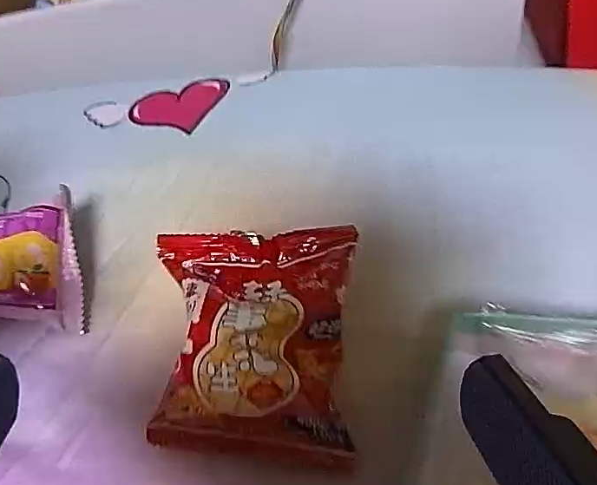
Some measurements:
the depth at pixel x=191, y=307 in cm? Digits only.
16.8
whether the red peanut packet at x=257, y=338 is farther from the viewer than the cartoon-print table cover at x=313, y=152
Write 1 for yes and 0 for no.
0
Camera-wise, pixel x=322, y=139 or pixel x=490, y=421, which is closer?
pixel x=490, y=421
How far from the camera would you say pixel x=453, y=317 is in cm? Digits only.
20.5
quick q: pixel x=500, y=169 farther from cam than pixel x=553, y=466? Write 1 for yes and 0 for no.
1
